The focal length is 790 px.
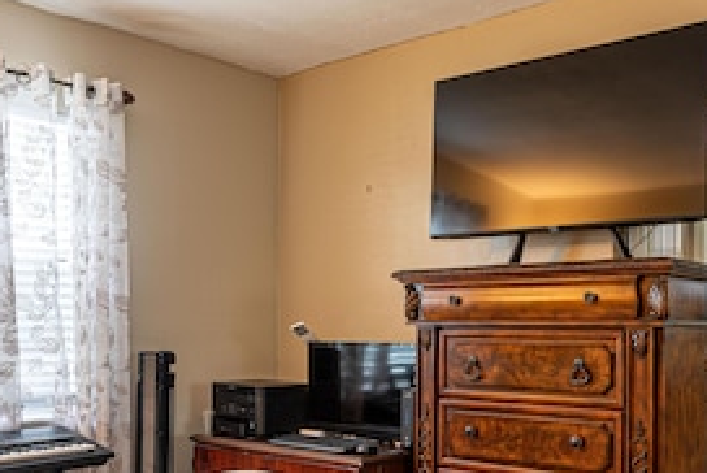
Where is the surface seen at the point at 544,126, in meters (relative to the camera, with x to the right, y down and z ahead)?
(0.76, -0.43, 3.14)

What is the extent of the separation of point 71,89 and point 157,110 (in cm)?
49

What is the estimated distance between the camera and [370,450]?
3207mm

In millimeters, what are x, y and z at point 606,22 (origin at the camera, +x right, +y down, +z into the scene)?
(1038, -861, 3253)

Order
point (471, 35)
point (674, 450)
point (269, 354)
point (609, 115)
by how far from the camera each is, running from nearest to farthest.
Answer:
point (674, 450)
point (609, 115)
point (471, 35)
point (269, 354)

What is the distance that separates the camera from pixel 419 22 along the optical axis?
3.76m

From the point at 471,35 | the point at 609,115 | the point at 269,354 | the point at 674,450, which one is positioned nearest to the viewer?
the point at 674,450

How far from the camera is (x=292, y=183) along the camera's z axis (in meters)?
4.49

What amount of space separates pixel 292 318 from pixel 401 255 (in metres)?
0.84

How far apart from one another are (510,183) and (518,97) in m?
0.34

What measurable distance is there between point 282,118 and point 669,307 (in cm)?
273

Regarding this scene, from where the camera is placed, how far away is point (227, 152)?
433 cm

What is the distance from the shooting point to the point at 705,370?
8.80 feet

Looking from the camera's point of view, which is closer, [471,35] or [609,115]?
[609,115]

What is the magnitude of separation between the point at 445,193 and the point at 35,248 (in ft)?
5.72

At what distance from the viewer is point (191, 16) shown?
12.4 feet

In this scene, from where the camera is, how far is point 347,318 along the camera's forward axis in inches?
162

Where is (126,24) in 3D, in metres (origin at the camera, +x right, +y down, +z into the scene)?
(-1.02, -0.95, 3.88)

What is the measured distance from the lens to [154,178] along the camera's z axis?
4.00m

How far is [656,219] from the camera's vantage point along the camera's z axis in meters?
2.77

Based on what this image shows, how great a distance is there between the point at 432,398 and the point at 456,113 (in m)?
1.24

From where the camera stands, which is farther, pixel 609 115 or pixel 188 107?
pixel 188 107
